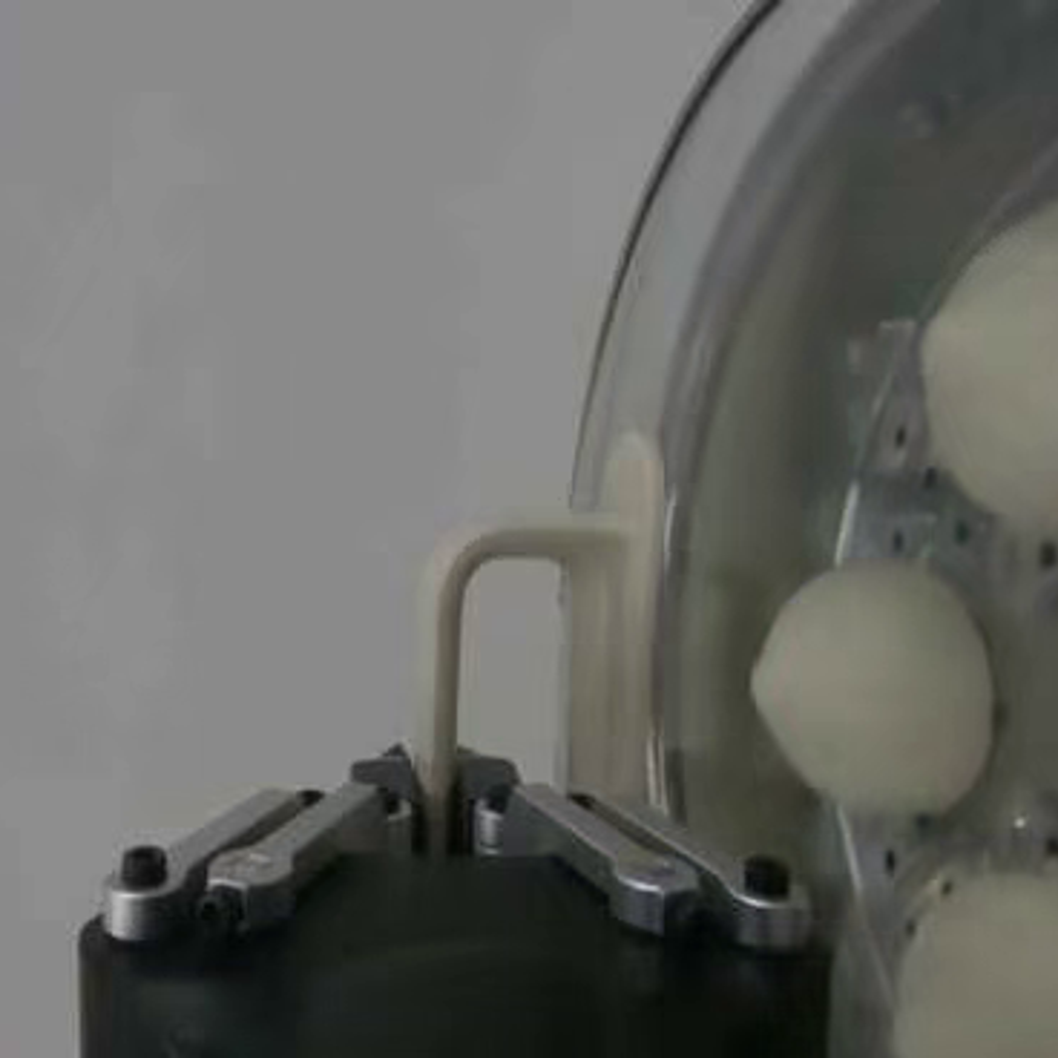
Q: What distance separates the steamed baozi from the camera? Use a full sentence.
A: The depth of the steamed baozi is 26.8 centimeters.
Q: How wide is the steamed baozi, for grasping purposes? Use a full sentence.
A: The steamed baozi measures 6.6 centimeters across.
